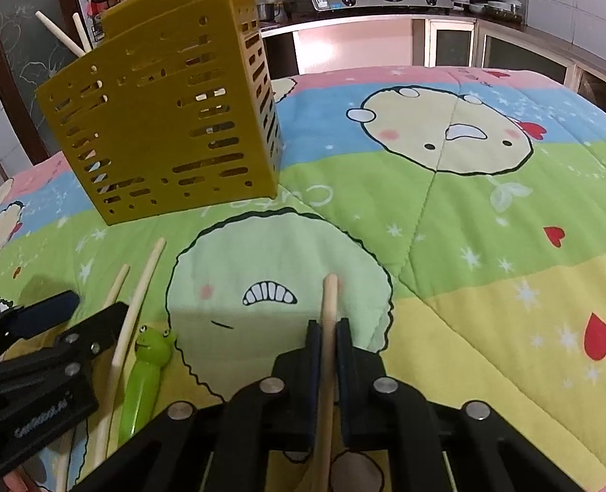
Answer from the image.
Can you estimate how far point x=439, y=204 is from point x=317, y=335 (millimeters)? Roughly 103 millimeters in a straight line.
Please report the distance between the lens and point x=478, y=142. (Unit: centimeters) Looks like 18.6 centimeters.
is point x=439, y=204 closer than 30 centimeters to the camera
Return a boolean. True
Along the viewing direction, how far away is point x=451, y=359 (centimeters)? That's 10.4 centimeters.
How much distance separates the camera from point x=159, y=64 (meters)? 0.126 meters.
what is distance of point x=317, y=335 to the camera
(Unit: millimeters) The depth is 109 millimeters.
